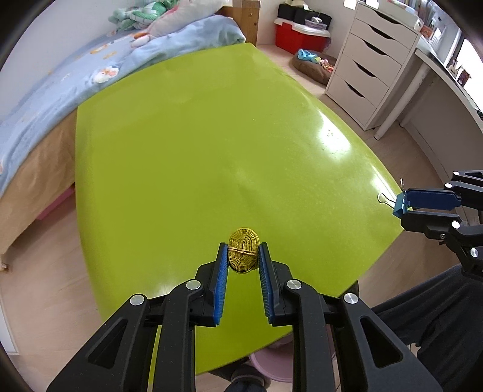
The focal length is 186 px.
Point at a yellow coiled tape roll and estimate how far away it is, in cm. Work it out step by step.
Location: (243, 255)
Edges: (243, 227), (243, 273)
Size in the image = 273 - 227 = 46 px
True size ≈ 3.0 cm
Distance = focal length · true size / size in the image = 186 · 3.0 / 46 = 12.1 cm
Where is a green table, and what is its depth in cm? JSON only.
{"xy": [211, 144], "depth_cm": 22.9}
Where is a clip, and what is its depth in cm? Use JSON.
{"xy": [399, 204], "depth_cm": 10.9}
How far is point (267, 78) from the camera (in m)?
0.309
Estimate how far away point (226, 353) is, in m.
0.136
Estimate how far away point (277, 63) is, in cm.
106.7
